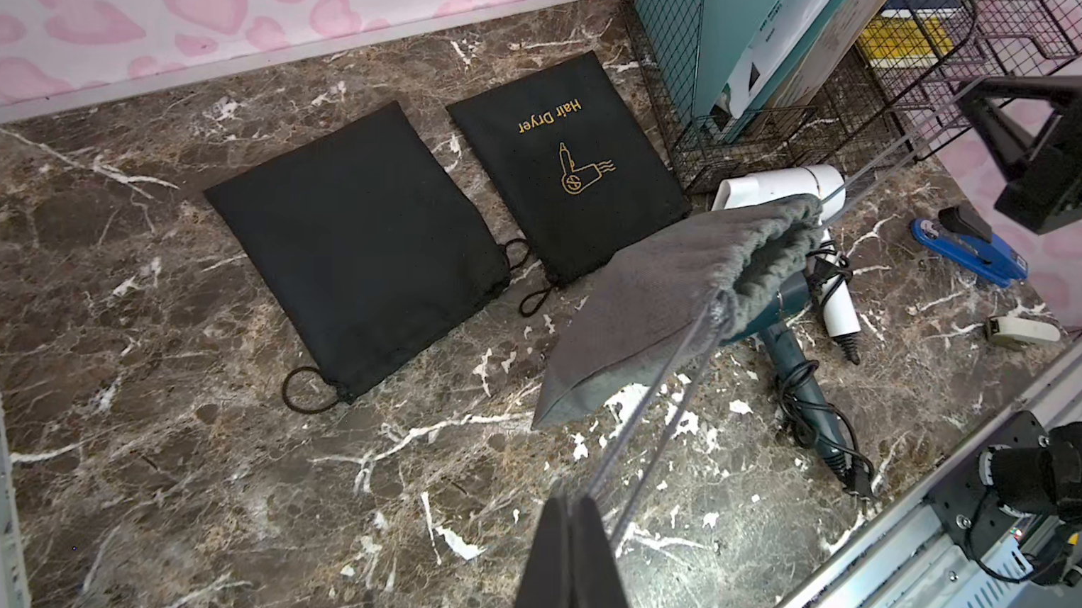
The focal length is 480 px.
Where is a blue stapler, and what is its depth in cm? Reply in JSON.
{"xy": [960, 234], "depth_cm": 63.3}
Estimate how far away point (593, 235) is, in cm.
54.7
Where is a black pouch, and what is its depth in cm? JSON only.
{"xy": [586, 184], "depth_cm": 57.3}
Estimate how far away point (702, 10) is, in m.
0.52
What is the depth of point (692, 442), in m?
0.49
